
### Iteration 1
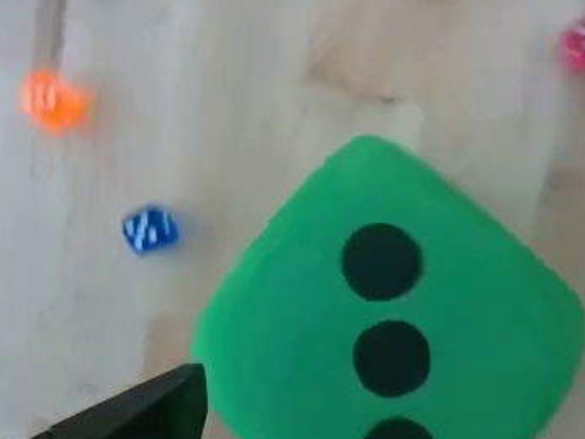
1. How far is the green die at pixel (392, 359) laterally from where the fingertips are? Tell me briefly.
0.2 cm left.

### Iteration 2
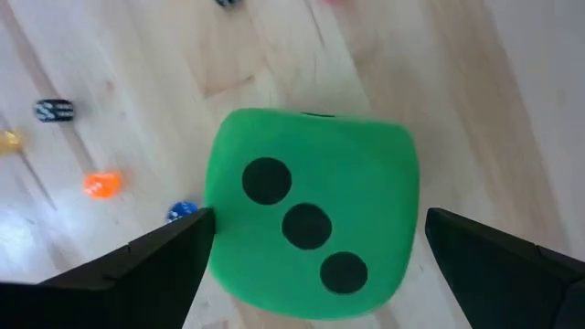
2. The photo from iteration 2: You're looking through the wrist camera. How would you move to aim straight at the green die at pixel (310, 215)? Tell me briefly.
You'd go 0.4 cm left and 0.4 cm up.
